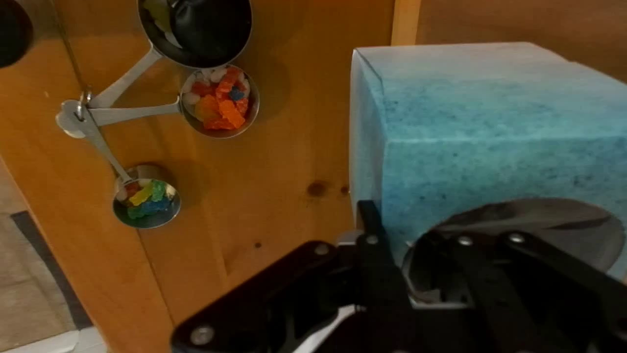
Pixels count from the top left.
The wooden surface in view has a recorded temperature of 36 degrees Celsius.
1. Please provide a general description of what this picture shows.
A black robotic gripper is positioned at a blue and white box with an oval opening, on a wooden surface that also holds metal measuring cups, some of which contain small colorful pieces.
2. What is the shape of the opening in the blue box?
The opening is oval.
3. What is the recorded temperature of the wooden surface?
36 degrees Celsius
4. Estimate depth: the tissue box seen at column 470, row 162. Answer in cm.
Its depth is about 12.5 cm.
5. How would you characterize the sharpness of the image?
The image is somewhat soft and slightly blurry.
